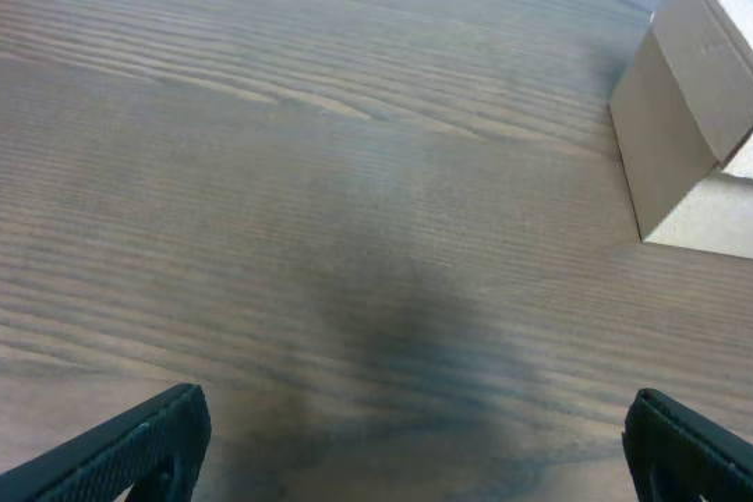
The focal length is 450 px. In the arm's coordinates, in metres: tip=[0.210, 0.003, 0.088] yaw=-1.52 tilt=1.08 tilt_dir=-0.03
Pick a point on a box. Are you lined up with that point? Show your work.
Box: pixel (735, 98)
Spot straight below the gripper: (377, 484)
Offset right in the image ≈ 0.146 m
Offset up in the image ≈ 0.145 m
Image right, in the arm's axes = (cos(yaw), sin(yaw)) = (cos(-1.52), sin(-1.52)) = (0.051, -0.999)
Image up, in the arm's axes = (-sin(yaw), cos(yaw)) = (0.999, 0.051)
Move = offset right × image right + offset up × image up = 0.146 × (0.051, -0.999) + 0.145 × (0.999, 0.051) = (0.152, -0.138) m
Goal = tip + move = (0.210, 0.003) + (0.152, -0.138) = (0.362, -0.135) m
Distance to move = √(0.152² + (-0.138)²) = 0.205 m
Lined up (within 0.02 m)? 0.205 ≥ 0.02, so no
